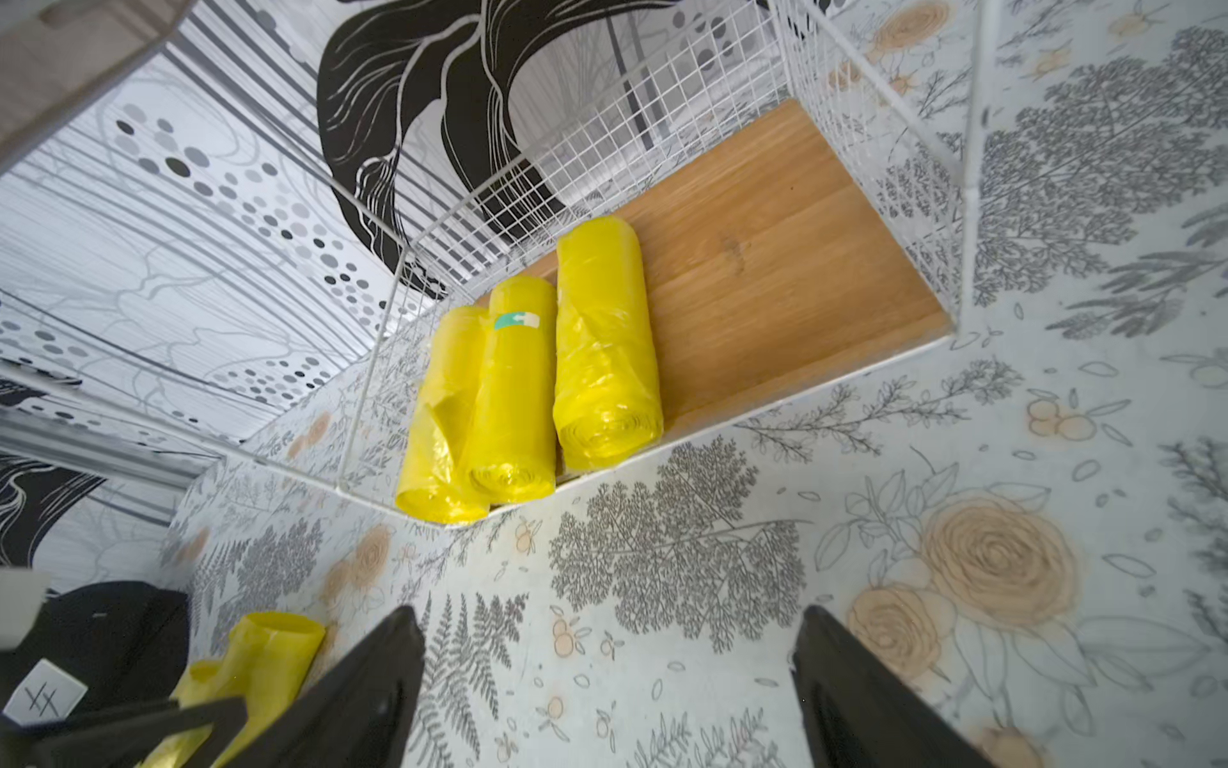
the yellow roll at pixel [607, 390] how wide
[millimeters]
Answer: about 49mm
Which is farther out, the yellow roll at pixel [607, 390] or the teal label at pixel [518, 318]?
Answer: the teal label
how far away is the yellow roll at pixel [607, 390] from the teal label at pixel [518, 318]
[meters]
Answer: about 0.096m
